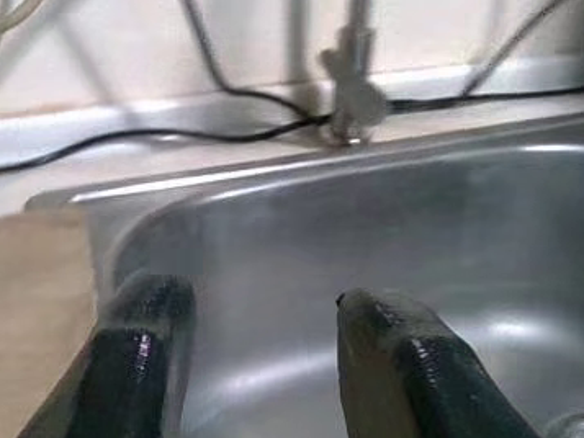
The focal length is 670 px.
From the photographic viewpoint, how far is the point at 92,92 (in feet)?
1.655

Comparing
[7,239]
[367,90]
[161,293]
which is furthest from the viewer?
[367,90]

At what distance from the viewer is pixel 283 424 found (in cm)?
50.3

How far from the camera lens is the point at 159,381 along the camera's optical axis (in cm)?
7.0

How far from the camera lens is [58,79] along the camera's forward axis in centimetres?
48.7

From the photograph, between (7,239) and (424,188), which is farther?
(424,188)

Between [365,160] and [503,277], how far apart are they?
18.6 centimetres

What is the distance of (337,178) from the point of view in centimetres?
51.0

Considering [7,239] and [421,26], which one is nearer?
[7,239]

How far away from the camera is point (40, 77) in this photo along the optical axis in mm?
480

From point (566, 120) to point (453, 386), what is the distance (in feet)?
1.994

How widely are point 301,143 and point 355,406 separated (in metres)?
0.466

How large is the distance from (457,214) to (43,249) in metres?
0.351

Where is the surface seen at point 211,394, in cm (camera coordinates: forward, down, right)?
(49.7, 13.5, -6.1)

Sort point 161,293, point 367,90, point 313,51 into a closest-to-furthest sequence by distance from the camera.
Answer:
point 161,293, point 367,90, point 313,51

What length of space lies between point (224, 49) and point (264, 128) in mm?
71

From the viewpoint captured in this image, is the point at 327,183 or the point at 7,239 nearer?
the point at 7,239

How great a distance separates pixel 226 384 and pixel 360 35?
0.286 meters

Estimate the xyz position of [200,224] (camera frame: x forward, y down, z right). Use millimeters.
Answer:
(455, 4, -64)

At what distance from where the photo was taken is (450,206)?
22.37 inches

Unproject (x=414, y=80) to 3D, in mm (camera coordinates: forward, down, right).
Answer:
(627, -125, 110)

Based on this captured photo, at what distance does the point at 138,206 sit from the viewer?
43.4 centimetres

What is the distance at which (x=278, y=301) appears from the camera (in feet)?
1.719
